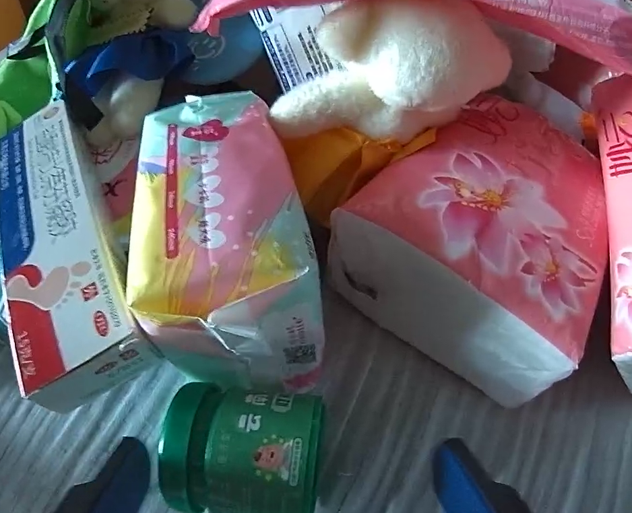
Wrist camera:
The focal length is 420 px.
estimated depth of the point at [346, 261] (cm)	14.4
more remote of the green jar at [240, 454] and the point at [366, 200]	point at [366, 200]
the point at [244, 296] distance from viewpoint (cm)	8.8
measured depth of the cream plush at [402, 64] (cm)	10.5
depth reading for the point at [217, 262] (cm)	9.2
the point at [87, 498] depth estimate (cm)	6.9
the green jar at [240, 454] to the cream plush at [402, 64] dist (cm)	11.3
